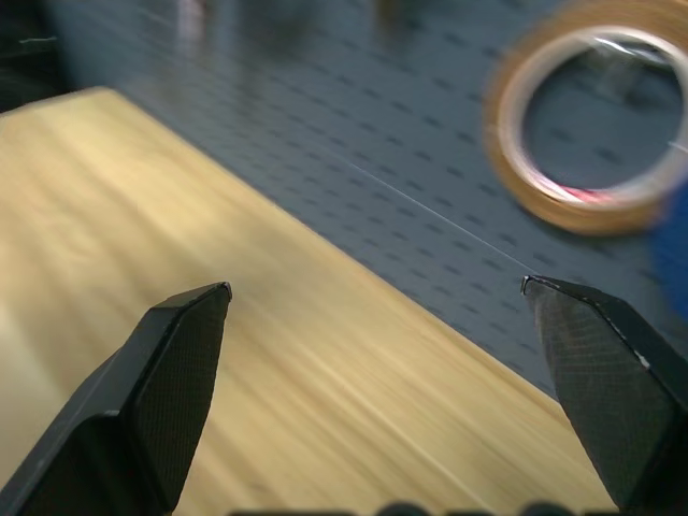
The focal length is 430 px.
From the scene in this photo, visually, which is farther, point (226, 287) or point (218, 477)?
point (218, 477)

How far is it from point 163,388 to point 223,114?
37.2 cm

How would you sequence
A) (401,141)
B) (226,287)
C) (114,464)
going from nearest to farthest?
(114,464), (226,287), (401,141)

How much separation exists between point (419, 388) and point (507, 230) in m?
0.125

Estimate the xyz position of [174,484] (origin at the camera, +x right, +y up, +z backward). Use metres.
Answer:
(-0.028, -0.039, -0.072)

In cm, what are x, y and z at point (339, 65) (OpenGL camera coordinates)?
(0.0, 12.8, -27.9)

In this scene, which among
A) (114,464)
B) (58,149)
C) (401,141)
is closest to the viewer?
(114,464)

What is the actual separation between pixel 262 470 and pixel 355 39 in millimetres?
269

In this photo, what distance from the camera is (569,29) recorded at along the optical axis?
188mm

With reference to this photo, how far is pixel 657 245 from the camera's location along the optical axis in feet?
0.647

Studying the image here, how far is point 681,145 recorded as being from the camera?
0.594ft

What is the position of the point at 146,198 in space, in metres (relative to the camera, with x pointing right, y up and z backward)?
(-0.187, 0.058, -0.408)

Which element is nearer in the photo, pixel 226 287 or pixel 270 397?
pixel 226 287

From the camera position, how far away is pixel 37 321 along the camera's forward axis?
0.998 ft

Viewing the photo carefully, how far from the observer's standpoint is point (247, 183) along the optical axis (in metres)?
0.429

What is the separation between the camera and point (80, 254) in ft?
1.157

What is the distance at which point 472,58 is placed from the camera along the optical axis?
0.723 ft

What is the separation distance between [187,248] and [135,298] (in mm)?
62

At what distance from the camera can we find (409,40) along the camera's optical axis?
0.238m

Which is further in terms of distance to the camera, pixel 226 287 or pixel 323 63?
pixel 323 63

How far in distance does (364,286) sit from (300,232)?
8.2 cm

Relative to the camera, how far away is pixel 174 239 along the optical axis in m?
0.373

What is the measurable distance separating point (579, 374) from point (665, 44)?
163mm
